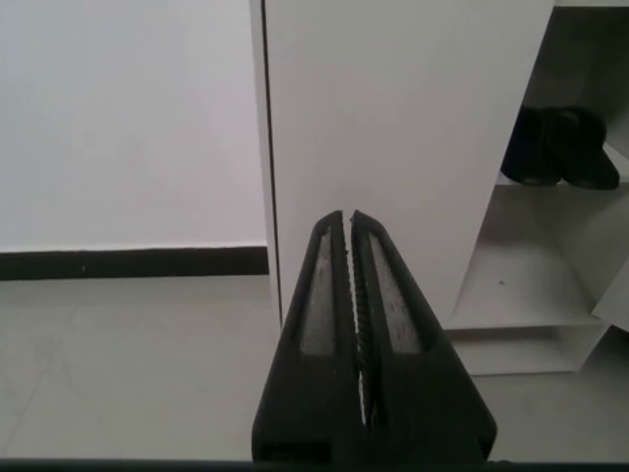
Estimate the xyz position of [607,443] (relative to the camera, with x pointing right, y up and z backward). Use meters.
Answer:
(0.415, -0.294, -0.603)

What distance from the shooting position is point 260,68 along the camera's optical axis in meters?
0.34

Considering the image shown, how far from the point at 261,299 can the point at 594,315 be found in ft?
1.67

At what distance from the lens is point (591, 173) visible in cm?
49.5

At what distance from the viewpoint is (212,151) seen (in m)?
0.66

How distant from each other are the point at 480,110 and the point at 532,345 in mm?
463

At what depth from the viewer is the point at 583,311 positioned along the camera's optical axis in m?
0.60

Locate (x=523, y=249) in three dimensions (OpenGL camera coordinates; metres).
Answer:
(0.335, -0.022, -0.690)

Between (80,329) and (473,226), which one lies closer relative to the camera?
(473,226)

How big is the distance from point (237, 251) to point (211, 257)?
49 millimetres

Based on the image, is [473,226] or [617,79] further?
[617,79]

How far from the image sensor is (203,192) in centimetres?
69.9

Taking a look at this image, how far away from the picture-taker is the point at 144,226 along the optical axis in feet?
2.40

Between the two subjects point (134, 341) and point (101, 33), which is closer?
point (101, 33)

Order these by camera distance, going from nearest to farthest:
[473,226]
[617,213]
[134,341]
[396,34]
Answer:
[396,34], [473,226], [617,213], [134,341]

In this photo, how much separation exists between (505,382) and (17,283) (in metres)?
0.86

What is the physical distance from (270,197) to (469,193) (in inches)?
7.93

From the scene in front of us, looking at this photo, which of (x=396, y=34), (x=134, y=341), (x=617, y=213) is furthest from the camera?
(x=134, y=341)

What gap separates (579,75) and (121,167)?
69.2 centimetres

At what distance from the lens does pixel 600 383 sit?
671mm

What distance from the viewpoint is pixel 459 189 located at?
17.10 inches

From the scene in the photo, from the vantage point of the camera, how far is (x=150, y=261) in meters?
0.77

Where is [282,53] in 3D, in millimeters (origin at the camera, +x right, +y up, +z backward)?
(-25, 142, -337)
